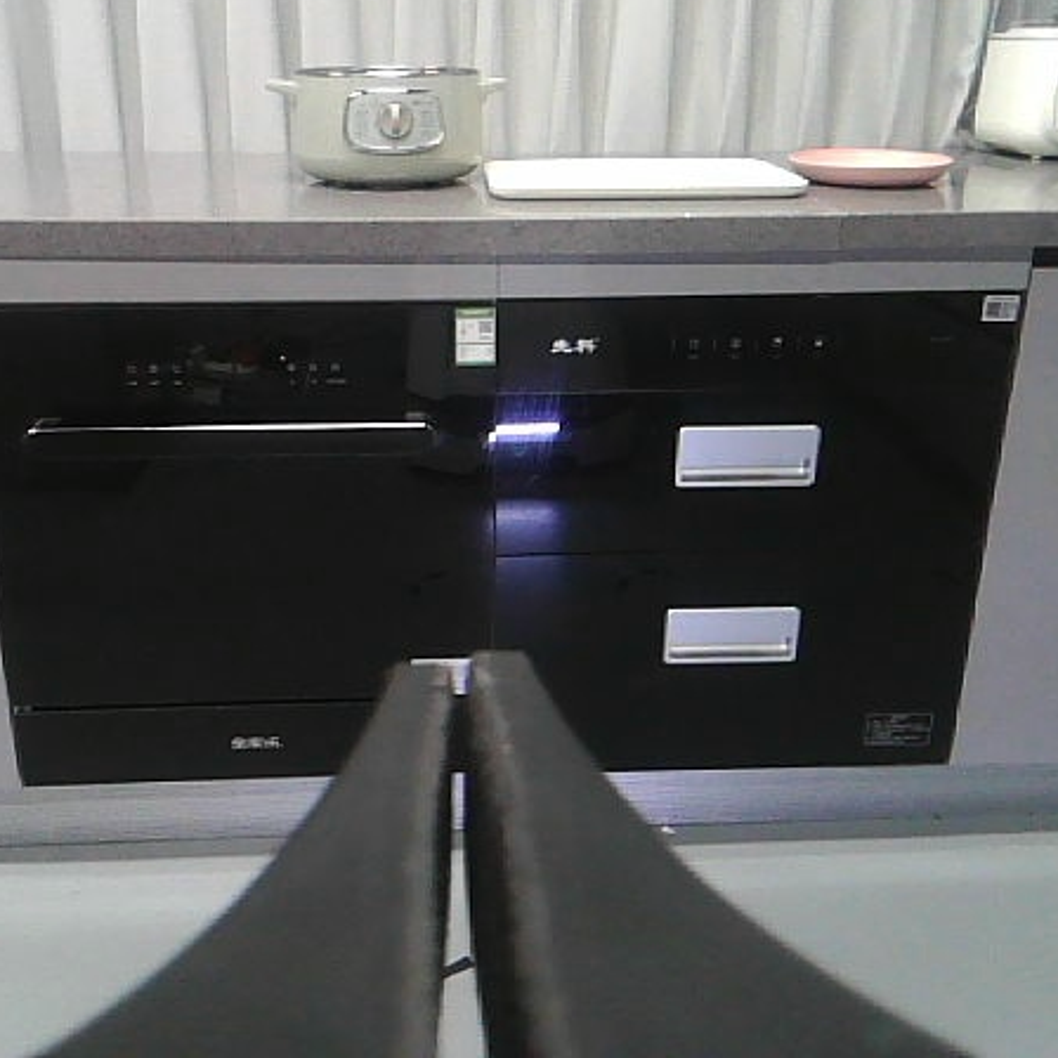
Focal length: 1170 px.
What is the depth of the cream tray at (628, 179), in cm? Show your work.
True span ≈ 38.2 cm
Edges: (485, 179), (806, 179)
Apparent span = 806 − 485 = 321 px
Depth = focal length × true span ÷ apparent span = 1170 × 38.2 ÷ 321 = 139.2 cm
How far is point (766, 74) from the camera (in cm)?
184.5
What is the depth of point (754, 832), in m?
1.557
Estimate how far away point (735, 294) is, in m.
1.296
